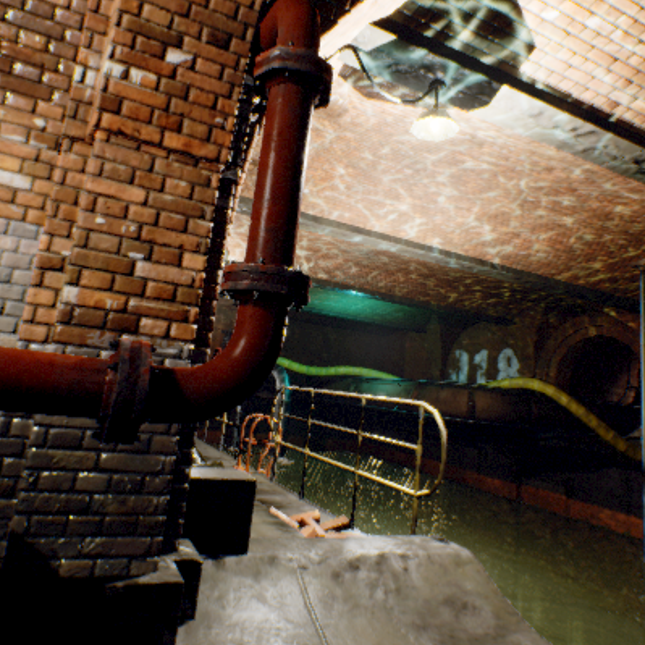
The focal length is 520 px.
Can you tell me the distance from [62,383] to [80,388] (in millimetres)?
60

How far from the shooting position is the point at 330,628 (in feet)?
9.84

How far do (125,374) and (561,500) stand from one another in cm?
1547

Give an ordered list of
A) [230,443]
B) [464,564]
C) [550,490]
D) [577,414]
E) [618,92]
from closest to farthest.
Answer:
1. [464,564]
2. [618,92]
3. [550,490]
4. [577,414]
5. [230,443]

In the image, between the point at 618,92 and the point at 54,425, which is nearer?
the point at 54,425

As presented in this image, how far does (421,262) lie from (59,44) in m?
10.9

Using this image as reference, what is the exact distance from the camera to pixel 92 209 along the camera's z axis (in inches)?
98.8

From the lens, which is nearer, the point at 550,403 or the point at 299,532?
the point at 299,532

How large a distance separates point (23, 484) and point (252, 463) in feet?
65.6

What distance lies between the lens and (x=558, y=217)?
9.11 metres

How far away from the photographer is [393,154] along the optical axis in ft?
24.2

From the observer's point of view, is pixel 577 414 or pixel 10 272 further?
pixel 577 414

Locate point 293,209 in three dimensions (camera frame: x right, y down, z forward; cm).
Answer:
(-13, -50, 223)

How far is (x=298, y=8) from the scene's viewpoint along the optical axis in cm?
235

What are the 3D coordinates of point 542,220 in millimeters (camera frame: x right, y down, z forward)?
(3984, -1884, 9330)

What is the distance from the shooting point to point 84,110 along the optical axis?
273cm

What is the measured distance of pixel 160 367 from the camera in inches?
78.9

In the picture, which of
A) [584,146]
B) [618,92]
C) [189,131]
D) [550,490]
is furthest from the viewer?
[550,490]

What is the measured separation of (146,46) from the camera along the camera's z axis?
101 inches

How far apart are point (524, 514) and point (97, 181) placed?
16229 millimetres

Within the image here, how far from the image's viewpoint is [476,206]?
352 inches

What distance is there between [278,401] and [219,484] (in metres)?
16.1

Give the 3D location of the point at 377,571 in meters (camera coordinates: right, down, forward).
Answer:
(0.35, 1.60, 3.52)
